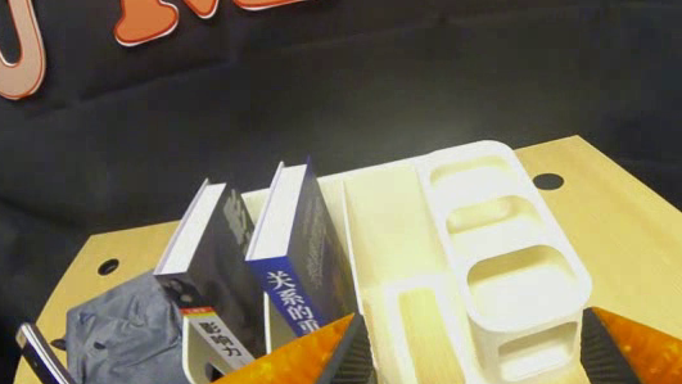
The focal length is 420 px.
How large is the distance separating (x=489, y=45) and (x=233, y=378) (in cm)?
58.2

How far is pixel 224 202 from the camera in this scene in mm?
337

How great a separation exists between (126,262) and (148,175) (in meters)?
0.193

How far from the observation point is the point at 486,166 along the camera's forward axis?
1.283 feet

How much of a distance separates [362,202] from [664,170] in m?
0.659

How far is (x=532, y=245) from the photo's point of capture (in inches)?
11.12

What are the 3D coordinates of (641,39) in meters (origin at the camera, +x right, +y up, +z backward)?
(0.482, 0.285, -0.498)

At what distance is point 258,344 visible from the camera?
0.303m

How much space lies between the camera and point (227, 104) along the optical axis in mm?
611

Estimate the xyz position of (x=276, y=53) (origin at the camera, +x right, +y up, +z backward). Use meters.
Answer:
(-0.100, 0.217, -0.554)

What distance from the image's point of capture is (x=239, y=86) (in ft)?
1.937

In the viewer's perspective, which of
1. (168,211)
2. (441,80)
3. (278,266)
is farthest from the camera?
(168,211)

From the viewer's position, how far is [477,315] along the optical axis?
250 millimetres

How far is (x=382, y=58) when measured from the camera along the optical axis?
1.837 feet

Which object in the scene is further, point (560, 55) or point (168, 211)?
point (168, 211)

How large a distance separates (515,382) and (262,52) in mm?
544

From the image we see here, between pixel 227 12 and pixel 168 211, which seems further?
pixel 168 211

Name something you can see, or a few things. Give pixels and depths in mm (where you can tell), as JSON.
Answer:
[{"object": "bookshelf", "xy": [495, 269], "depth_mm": 289}, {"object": "schoolbag", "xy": [116, 340]}]
